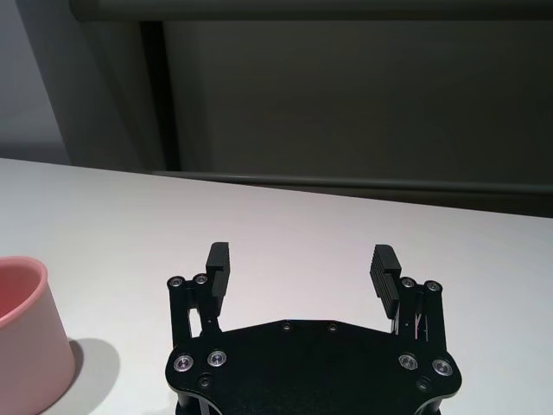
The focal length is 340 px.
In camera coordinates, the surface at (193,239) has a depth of 380 mm.
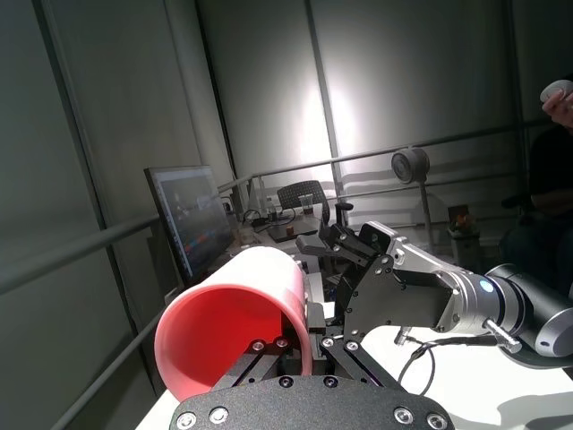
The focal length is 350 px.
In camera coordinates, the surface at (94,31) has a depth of 1470 mm.
